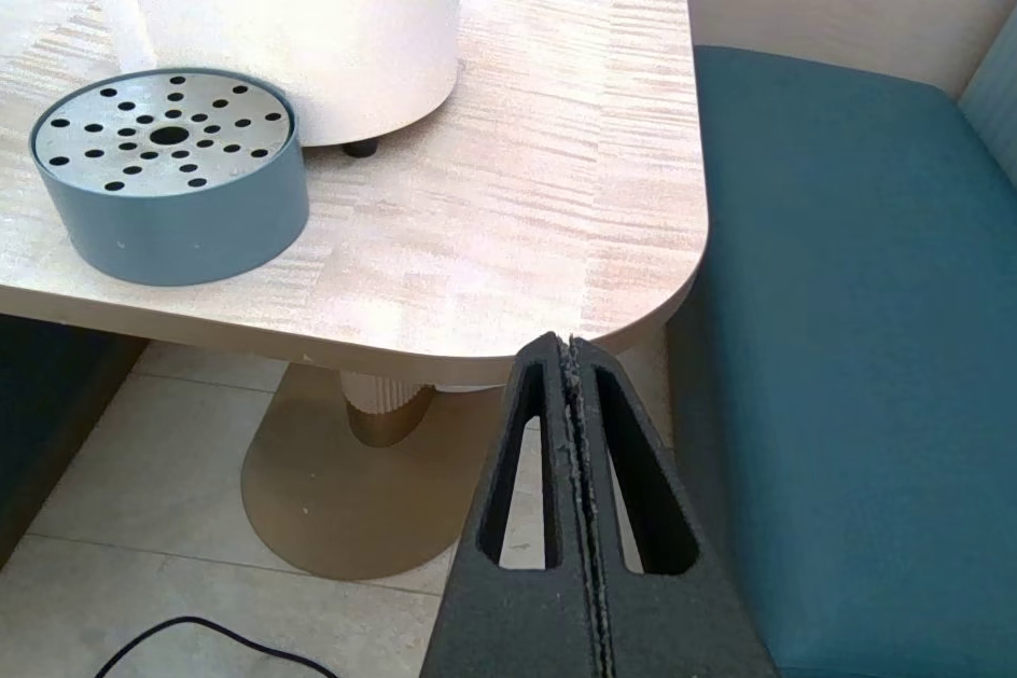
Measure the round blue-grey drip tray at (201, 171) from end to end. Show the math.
True size ≈ 11.1 cm
Opposite edges: (51, 199), (300, 153)
Size in pixels = √((300 − 51)² + (199 − 153)²) = 253 px
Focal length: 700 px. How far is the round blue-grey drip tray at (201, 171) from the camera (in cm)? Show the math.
Depth = focal length × true size ÷ size in pixels = 700 × 11.1 ÷ 253 = 30.7 cm
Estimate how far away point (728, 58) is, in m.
1.266
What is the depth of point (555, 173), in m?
0.422
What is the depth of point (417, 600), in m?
1.010
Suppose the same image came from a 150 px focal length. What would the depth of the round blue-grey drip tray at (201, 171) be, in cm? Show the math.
Depth = focal length × true size ÷ size in pixels = 150 × 11.1 ÷ 253 = 6.6 cm
